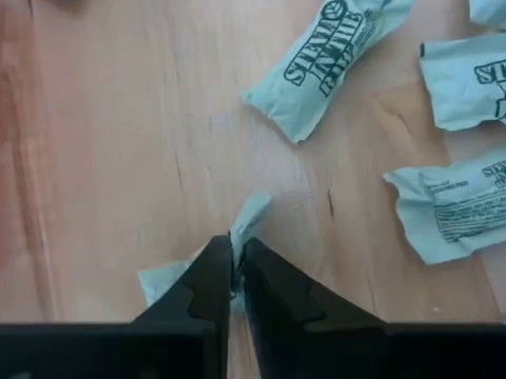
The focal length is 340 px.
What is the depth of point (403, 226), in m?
0.10
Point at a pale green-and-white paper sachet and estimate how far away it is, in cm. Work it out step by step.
Location: (468, 203)
Opposite edges: (462, 161), (483, 246)
Apparent size = √((483 − 462)² + (246 − 161)²) = 88 px
Real size ≈ 2.5 cm
Distance from the camera = focal length × real size ÷ apparent size = 340 × 2.5 ÷ 88 = 9.7 cm
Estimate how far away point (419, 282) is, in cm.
10.1
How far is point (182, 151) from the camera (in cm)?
11.8
